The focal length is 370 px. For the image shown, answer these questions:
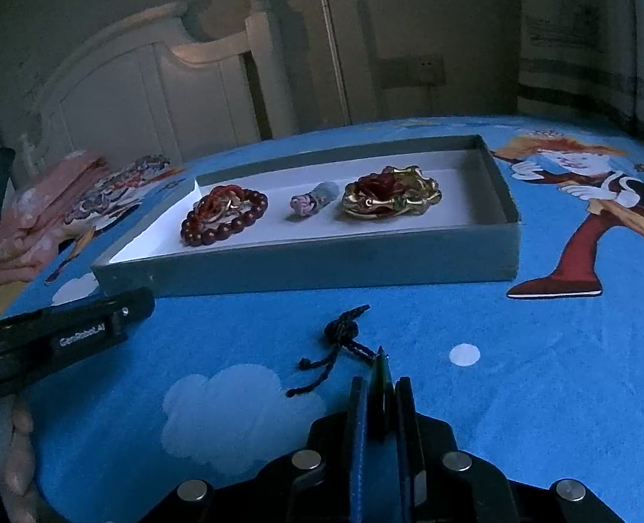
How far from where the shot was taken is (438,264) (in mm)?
171

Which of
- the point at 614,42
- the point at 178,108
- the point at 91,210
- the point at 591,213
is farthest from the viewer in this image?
the point at 178,108

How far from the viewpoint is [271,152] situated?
20.64 inches

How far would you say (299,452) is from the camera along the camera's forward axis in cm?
7.6

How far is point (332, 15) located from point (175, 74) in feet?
1.76

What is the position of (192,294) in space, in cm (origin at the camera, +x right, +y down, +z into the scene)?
(-8.4, 1.9, 22.5)

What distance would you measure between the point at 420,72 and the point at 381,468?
3.261ft

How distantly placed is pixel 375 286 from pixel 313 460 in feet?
0.41

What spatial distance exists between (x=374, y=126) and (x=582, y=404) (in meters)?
0.50

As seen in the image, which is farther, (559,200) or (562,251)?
(559,200)

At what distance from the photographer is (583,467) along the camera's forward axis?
80mm

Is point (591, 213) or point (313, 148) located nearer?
point (591, 213)

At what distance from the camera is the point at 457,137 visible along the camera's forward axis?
0.29 m

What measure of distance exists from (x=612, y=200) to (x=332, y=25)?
2.971 ft

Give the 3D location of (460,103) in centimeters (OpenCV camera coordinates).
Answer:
(35.7, -44.3, 88.2)

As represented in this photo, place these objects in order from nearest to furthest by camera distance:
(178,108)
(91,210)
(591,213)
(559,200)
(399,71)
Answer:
(591,213) < (559,200) < (91,210) < (399,71) < (178,108)

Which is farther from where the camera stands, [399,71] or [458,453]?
[399,71]

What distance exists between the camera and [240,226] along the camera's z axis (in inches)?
11.29

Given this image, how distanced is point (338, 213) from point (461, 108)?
812mm

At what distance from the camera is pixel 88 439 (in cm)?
14.3

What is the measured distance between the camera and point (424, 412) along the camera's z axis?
11.9cm

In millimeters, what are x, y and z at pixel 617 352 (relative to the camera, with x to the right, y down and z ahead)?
(121, 35, 111)

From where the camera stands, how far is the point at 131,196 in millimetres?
550
